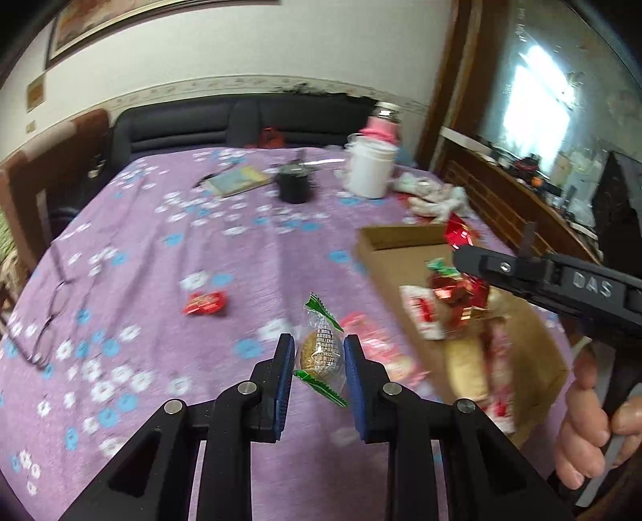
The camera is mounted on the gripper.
The nearer to the camera, of the pink flask near (383,128) and the small red packet near (205,303), is the small red packet.
Edge to edge, the black cup near (295,184) spans 5.7 centimetres.
Between the dark sofa near (241,120) and the black cup near (295,184), the object deeper in the scene is the dark sofa.
The photo places the white jar near (371,168) at a depth of 41.4 centimetres.
Seen from the camera, the purple flowered tablecloth near (161,261) lies at a depth of 26.2 centimetres.
